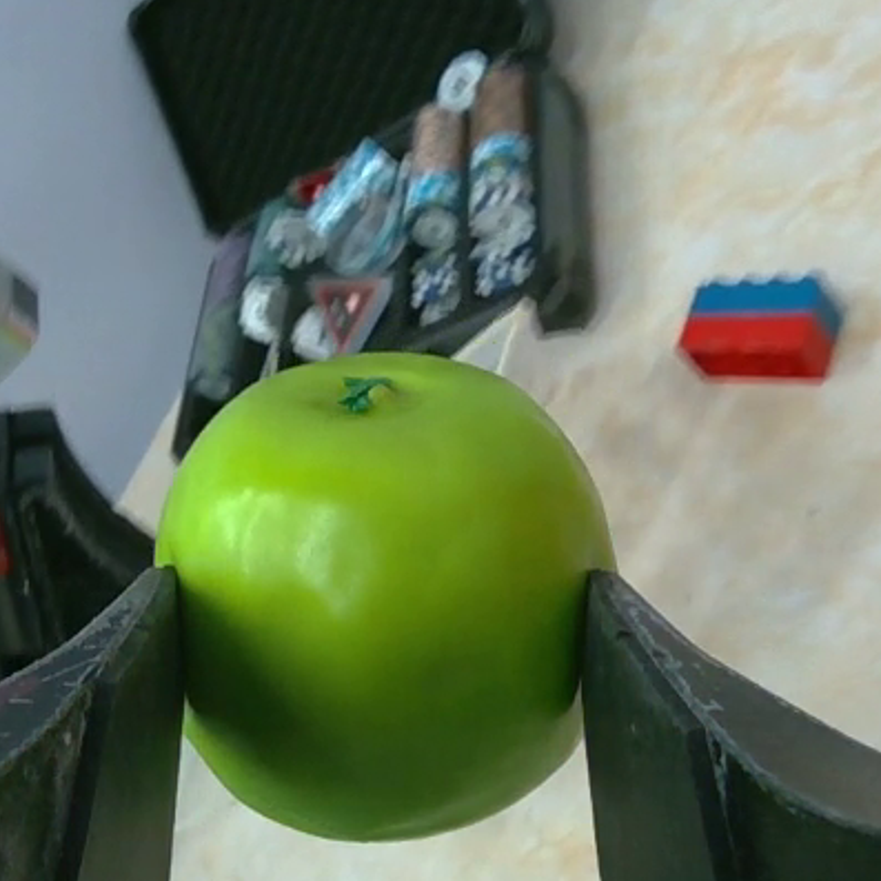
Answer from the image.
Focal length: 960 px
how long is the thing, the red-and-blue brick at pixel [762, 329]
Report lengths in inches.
Around 2.8 inches
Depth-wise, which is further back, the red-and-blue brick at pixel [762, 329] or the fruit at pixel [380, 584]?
The red-and-blue brick
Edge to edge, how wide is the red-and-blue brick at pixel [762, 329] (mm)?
Around 46 millimeters
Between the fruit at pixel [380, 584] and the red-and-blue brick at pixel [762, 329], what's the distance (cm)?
Around 36.6 centimeters
